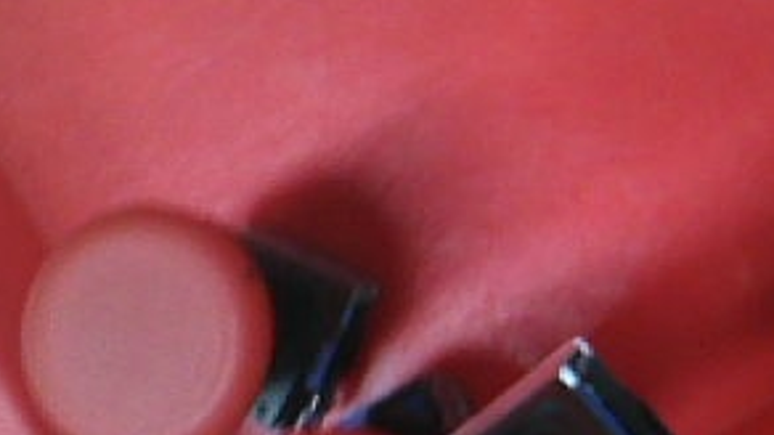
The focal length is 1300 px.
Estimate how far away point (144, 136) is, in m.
0.273
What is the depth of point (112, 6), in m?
0.275
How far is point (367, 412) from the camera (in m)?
0.254
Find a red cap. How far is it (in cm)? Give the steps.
Pixel: (147, 322)
Opposite edges: (28, 300), (264, 379)
Size in the image = √((264 − 28)² + (379 − 300)²) = 249 px
Actual size ≈ 3.7 cm
Depth = focal length × actual size ÷ size in the image = 1300 × 3.7 ÷ 249 = 19.3 cm
